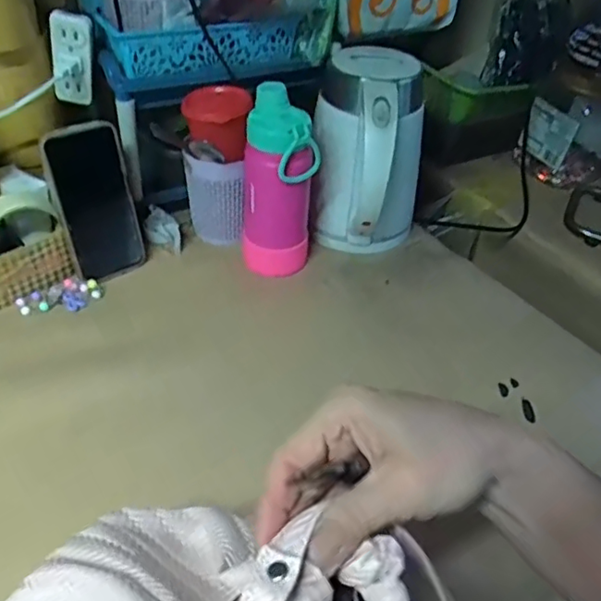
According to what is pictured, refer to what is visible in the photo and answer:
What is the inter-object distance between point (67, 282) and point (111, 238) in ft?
0.227

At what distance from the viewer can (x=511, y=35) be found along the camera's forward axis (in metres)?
0.914

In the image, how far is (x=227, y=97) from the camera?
0.657 metres

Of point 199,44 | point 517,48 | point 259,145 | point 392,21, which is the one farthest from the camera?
point 517,48

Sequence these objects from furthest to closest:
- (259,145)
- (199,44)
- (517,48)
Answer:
(517,48), (199,44), (259,145)

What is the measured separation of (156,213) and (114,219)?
8.8 centimetres

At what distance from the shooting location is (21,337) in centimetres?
59.8

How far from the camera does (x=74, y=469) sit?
554 mm

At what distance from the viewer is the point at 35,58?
651mm

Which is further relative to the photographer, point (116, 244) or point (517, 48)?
point (517, 48)

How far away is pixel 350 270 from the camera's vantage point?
711 millimetres

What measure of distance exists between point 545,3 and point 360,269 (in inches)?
22.48

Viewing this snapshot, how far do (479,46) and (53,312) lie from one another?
2.586 feet

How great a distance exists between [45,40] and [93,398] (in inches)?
15.69

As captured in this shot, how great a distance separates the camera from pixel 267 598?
0.754 ft

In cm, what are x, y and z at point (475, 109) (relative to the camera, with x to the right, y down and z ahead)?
(28.8, -31.3, 96.6)

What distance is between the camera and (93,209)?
0.633 metres

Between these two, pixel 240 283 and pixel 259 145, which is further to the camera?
pixel 240 283

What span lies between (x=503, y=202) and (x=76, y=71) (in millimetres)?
626

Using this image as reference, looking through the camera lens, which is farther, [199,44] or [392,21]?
[392,21]

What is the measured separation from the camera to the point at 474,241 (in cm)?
90.1

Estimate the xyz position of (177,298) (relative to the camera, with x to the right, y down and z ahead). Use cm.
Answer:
(-14.3, -0.3, 68.2)

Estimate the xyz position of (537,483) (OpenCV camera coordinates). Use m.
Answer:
(0.115, 0.089, 0.286)
